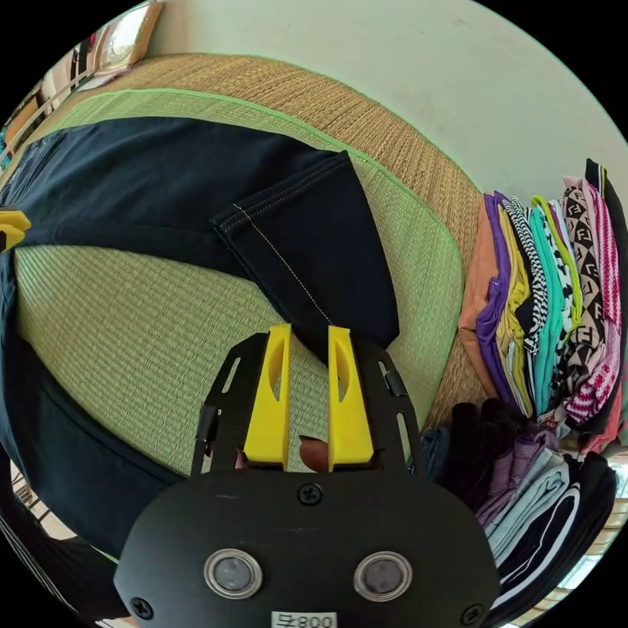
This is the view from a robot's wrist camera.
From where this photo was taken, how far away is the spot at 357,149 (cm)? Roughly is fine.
31 cm

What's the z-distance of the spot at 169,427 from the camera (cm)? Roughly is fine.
17 cm

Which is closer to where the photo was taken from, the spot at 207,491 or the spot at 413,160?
the spot at 207,491

